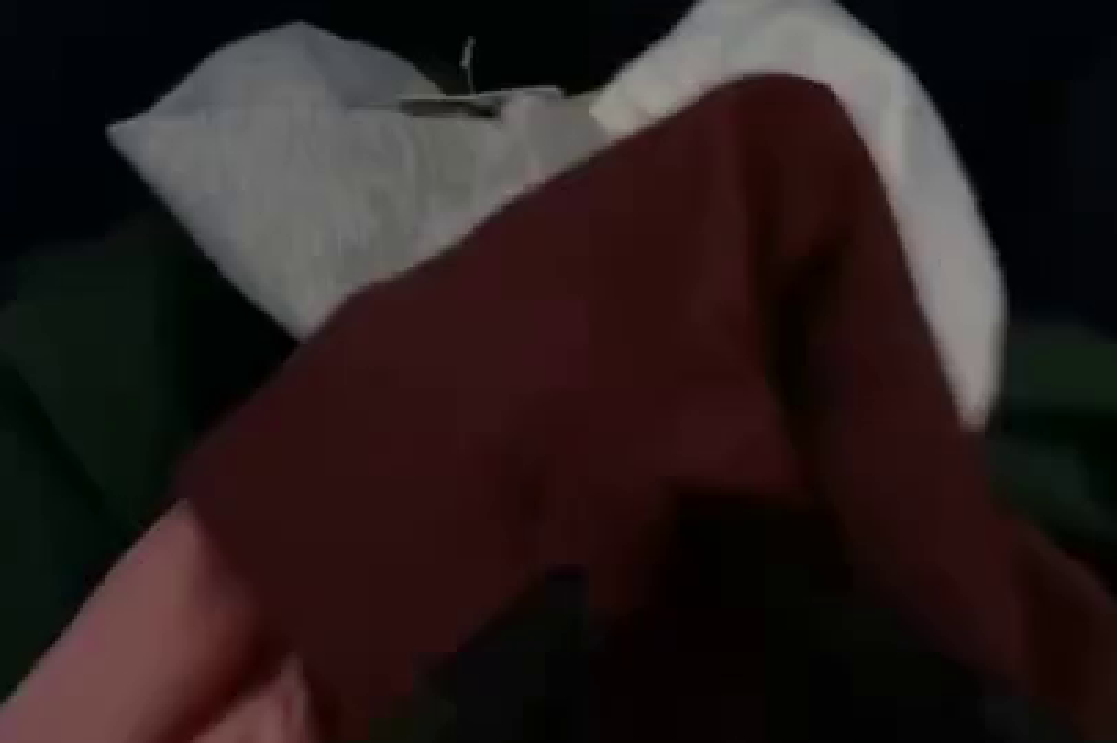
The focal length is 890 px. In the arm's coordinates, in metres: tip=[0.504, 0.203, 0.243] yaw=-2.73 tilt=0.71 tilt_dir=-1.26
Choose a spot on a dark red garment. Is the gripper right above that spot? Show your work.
Dark red garment: at (653, 350)
Where the gripper would land: (678, 606)
Offset right in the image ≈ -0.004 m
Offset up in the image ≈ 0.029 m
Image right, in the arm's axes = (cos(yaw), sin(yaw)) = (cos(-2.73), sin(-2.73)) = (-0.916, -0.400)
Image up, in the arm's axes = (-sin(yaw), cos(yaw)) = (0.400, -0.916)
Move = offset right · image right + offset up · image up = -0.004 · (-0.916, -0.400) + 0.029 · (0.400, -0.916) = (0.015, -0.025) m
New position = tip + move = (0.504, 0.203) + (0.015, -0.025) = (0.519, 0.178) m
Length of the move = √(0.015² + (-0.025)²) = 0.029 m
Lined up (within 0.02 m)? 0.029 ≥ 0.02, so no
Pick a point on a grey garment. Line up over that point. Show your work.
Grey garment: at (323, 185)
Where the gripper would land: (678, 606)
Offset right in the image ≈ -0.052 m
Offset up in the image ≈ 0.070 m
Image right, in the arm's axes = (cos(yaw), sin(yaw)) = (cos(-2.73), sin(-2.73)) = (-0.916, -0.400)
Image up, in the arm's axes = (-sin(yaw), cos(yaw)) = (0.400, -0.916)
Move = offset right · image right + offset up · image up = -0.052 · (-0.916, -0.400) + 0.070 · (0.400, -0.916) = (0.076, -0.043) m
New position = tip + move = (0.504, 0.203) + (0.076, -0.043) = (0.580, 0.160) m
Length of the move = √(0.076² + (-0.043)²) = 0.087 m
Already lined up (within 0.02 m)? 0.087 ≥ 0.02, so no
